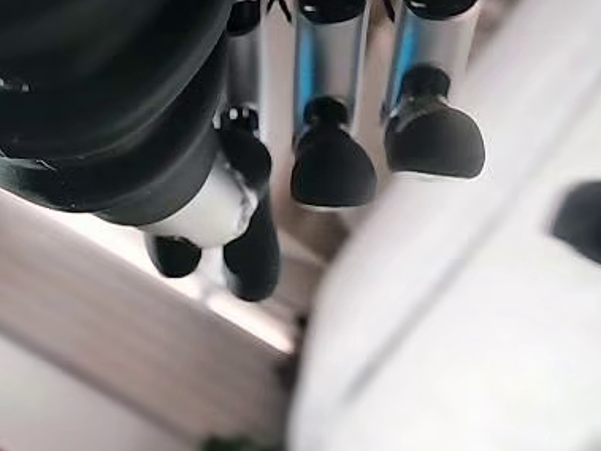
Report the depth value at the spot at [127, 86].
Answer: Roughly 5.9 centimetres.
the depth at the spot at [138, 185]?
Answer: Its depth is about 7.4 centimetres.
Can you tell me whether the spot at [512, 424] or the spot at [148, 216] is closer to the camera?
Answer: The closer one is the spot at [148, 216].
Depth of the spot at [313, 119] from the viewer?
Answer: Somewhere near 14.4 centimetres.
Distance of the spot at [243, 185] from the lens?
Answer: Close to 12.0 centimetres.
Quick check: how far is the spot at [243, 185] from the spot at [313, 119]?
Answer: Best guess: 3.6 centimetres.
